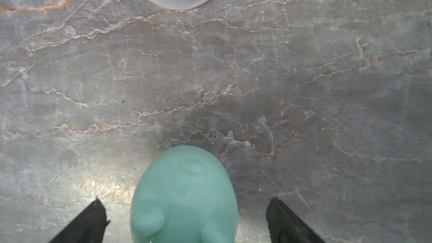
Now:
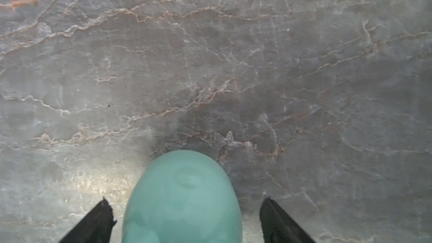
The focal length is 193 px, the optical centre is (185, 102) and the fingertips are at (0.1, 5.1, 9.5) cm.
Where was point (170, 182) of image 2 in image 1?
[175, 169]
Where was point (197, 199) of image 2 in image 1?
[198, 187]
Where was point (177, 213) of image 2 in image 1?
[180, 198]
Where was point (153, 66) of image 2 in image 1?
[164, 68]
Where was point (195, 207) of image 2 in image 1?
[196, 194]
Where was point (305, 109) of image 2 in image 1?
[301, 114]
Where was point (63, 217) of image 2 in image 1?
[75, 200]
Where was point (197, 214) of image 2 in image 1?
[197, 200]
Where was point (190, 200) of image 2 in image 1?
[192, 187]
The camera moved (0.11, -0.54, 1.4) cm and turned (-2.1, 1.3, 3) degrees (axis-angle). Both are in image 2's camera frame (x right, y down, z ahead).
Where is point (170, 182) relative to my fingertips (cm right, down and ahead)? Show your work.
In image 1: (175, 169)
Lens distortion: small
Without the rotation = (175, 169) rotated by (2.1, -1.3, -3) degrees = (174, 162)
Disparity in y = 162 − 182 = -20 px
Pixels from centre = 162 − 102 = 60 px
Depth = (focal length × move down − pixels from centre × move ahead) ÷ disparity = (193 × (-0.54) − 60 × 1.4) ÷ (-20) = (-104.22 − 84) ÷ (-20) = -188.22 ÷ (-20) = 9.4 cm
Right of the camera ≈ -0.7 cm
Down from the camera ≈ 3.6 cm
From the fingertips = (right, down, depth) − fingertips = (-0.7, 3.6, 9.4) − (0.1, 5.1, 9.5) = (-0.8, -1.5, -0.1) cm
Would the fingertips close on that exact spot? maybe
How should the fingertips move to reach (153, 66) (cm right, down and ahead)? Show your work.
In image 1: (164, 68)
Lens distortion: small
Without the rotation = (164, 68) rotated by (2.1, -1.3, -3) degrees = (157, 62)
Disparity in x = 157 − 153 = 4 px, too small to triangulate
Depth ≈ 13.2 cm
Right of the camera ≈ -2.2 cm
Down from the camera ≈ -2.3 cm
From the fingertips = (right, down, depth) − fingertips = (-2.2, -2.3, 13.2) − (0.1, 5.1, 9.5) = (-2.3, -7.4, 3.7) cm
Would the fingertips close on that exact spot? no
